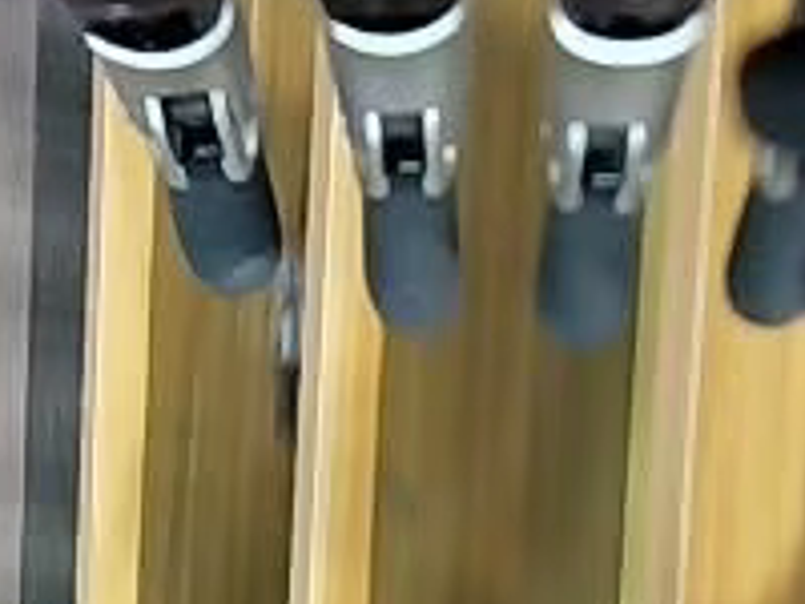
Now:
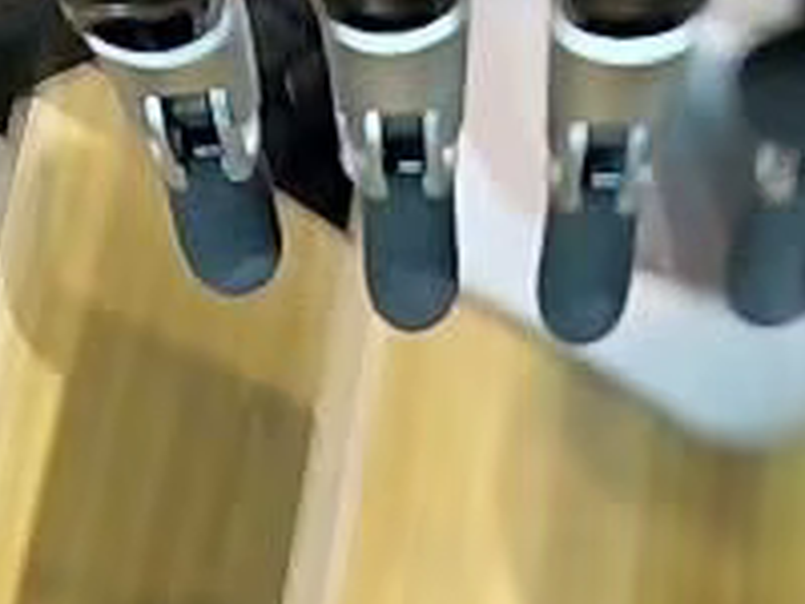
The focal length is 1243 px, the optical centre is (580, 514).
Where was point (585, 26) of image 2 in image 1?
on the gripper
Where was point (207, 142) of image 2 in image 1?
on the gripper
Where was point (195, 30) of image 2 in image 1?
on the gripper
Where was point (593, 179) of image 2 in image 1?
on the gripper
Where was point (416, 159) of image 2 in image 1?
on the gripper
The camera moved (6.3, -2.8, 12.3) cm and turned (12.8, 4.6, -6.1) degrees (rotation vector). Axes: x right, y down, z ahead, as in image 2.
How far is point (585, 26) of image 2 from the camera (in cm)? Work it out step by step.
In image 1: it moves with the camera, so can't triangulate
Depth by eye ≈ 12.5 cm
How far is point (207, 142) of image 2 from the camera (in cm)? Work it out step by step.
In image 1: it moves with the camera, so can't triangulate
Depth by eye ≈ 15.0 cm
